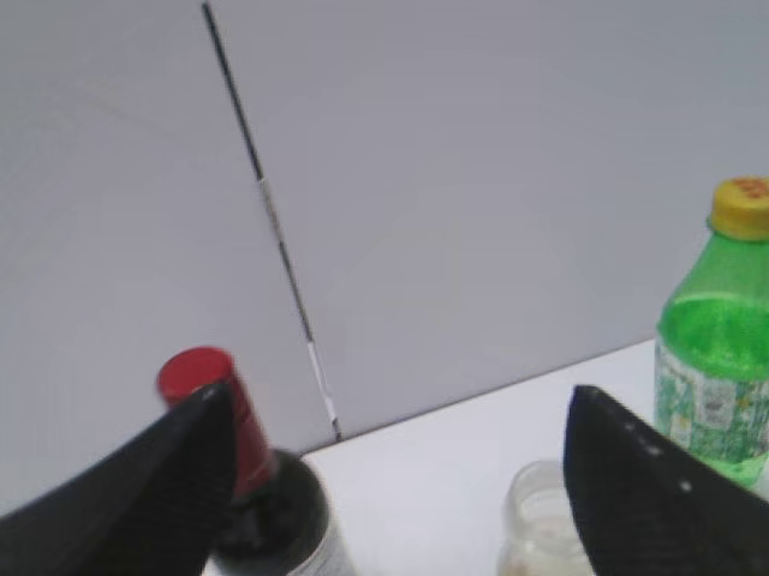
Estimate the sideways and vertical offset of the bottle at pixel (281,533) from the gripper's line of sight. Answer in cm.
4.5 centimeters to the left; 11.7 centimeters down.
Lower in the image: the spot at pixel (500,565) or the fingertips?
The spot at pixel (500,565).
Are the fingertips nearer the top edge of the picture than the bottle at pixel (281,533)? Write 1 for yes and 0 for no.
1.
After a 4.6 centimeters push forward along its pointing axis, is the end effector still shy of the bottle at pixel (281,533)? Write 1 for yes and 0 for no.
1
